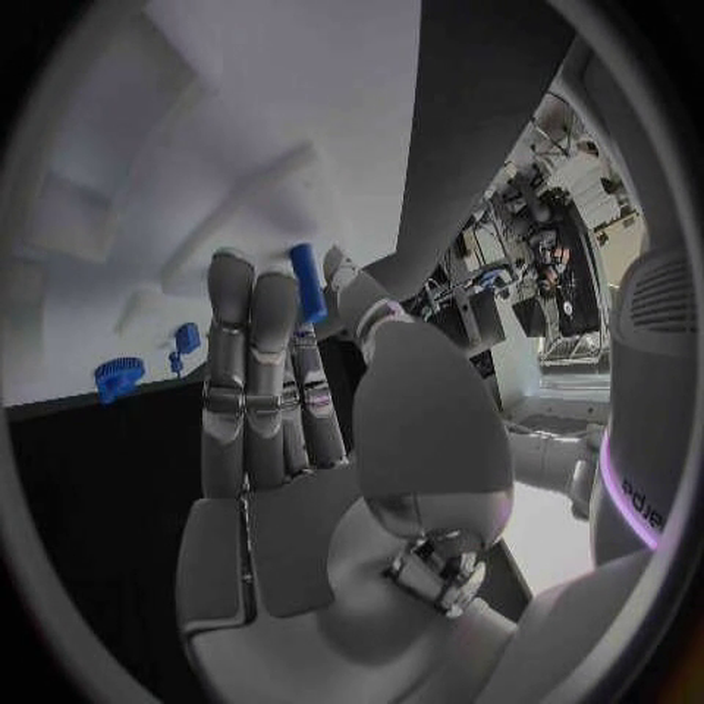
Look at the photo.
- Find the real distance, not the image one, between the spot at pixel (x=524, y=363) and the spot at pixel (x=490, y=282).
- 86.1 inches
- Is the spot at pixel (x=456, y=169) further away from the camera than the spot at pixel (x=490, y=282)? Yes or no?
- No
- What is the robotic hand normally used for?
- It is used for gripping and handling objects.
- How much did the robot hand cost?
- The photo can't tell me that.
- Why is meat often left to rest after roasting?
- Resting lets the juices settle so the meat stays moist when it is cut.
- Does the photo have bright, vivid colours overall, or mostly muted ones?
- Mostly muted and greyish
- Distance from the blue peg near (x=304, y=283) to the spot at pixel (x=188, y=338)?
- 4.4 inches
